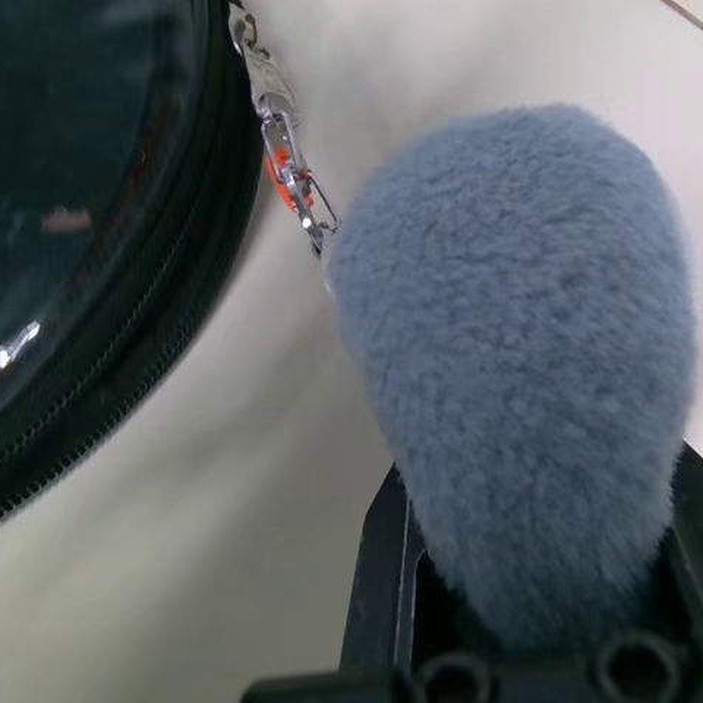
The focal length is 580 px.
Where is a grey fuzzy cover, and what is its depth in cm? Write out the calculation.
Pixel: (508, 271)
Opposite edges: (385, 438), (692, 314)
Size in pixels = sqrt((692 - 385)^2 + (438 - 314)^2) = 331 px
Actual size ≈ 3.5 cm
Distance = focal length * actual size / size in pixels = 580 * 3.5 / 331 = 6.1 cm
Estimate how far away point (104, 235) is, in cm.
10.5
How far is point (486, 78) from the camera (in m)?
0.147
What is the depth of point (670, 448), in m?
0.060
